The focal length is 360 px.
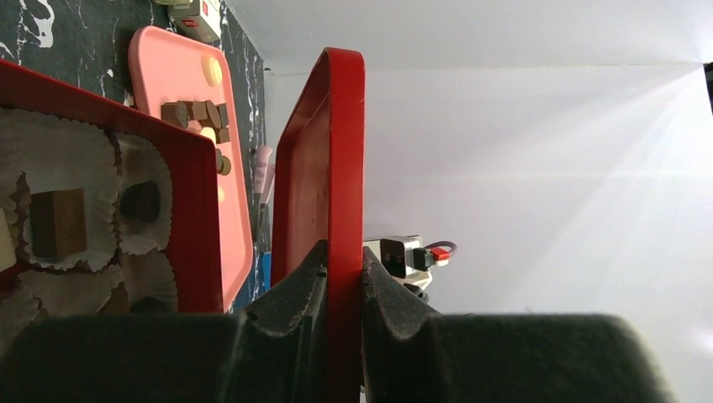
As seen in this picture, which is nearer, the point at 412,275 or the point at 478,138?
the point at 412,275

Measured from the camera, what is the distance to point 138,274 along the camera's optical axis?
25.9 centimetres

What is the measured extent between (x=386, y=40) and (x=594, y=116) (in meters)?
0.49

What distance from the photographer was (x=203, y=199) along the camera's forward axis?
291mm

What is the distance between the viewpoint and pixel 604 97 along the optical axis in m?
0.79

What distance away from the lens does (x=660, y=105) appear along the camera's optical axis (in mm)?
785

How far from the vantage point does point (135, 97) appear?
28.9cm

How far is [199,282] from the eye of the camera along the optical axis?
294 millimetres

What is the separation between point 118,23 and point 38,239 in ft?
0.60

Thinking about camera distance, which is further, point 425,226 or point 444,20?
point 425,226

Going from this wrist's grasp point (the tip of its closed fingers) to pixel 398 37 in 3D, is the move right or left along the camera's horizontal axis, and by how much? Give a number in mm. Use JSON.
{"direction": "right", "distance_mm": 93}

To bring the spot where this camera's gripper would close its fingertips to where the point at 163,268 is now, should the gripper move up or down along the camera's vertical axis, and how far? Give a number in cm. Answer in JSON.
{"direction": "down", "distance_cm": 3.2}

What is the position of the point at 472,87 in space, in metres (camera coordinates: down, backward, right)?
(-0.260, -0.802, 0.272)

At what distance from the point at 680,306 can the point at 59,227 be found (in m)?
1.05

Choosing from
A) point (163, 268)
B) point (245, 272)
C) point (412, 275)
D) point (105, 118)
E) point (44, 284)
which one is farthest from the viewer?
point (245, 272)

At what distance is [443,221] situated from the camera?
0.80 meters

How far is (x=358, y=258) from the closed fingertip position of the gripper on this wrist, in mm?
38

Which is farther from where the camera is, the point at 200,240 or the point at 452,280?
the point at 452,280

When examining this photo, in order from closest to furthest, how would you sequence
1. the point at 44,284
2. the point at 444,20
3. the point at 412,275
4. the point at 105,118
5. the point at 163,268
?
1. the point at 44,284
2. the point at 105,118
3. the point at 163,268
4. the point at 412,275
5. the point at 444,20

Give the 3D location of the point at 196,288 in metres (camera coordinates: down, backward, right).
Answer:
(0.068, -0.294, -0.125)

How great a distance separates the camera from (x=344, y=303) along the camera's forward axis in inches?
4.17

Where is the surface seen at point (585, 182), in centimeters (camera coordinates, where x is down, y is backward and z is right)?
(-4.9, -77.8, 50.9)

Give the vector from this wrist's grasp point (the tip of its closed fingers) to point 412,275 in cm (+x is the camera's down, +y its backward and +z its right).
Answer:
(5.7, -23.3, 6.8)

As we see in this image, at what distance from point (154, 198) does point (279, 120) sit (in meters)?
0.58

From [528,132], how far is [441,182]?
0.22 meters

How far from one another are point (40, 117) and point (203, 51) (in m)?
0.27

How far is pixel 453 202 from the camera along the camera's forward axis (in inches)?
31.54
